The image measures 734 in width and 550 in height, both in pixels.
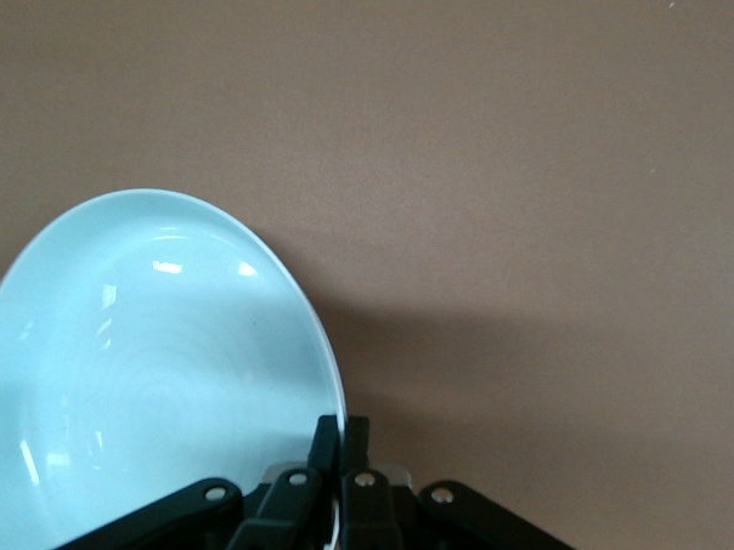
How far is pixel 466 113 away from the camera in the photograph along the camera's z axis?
22.2 cm

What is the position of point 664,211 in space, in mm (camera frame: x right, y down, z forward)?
(143, -30, 222)

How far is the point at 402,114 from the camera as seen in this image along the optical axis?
22.2 centimetres

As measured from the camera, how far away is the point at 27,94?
22.3 centimetres

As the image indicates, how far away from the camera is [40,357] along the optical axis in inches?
7.83

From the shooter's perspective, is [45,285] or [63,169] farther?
[63,169]

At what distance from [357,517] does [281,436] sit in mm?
90

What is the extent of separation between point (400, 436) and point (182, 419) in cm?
9.8

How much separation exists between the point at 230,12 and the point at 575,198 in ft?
0.61

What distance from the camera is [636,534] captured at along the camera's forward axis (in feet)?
0.74

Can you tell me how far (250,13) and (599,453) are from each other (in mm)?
269

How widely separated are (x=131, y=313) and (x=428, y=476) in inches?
6.03

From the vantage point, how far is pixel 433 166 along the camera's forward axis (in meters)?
0.22

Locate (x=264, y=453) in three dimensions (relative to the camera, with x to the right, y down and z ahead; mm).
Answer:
(-41, 71, 187)

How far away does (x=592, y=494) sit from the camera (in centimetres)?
22.4

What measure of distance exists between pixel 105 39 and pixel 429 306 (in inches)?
7.81

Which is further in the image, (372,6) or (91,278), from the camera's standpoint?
(372,6)

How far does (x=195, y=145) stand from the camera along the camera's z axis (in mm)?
223

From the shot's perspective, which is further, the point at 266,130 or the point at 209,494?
the point at 266,130

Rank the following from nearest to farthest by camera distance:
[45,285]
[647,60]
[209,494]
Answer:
1. [209,494]
2. [45,285]
3. [647,60]

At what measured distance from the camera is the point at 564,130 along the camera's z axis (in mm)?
221

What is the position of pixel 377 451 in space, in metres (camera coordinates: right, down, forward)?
(0.005, 0.084, 0.225)

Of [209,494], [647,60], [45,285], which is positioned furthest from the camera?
[647,60]
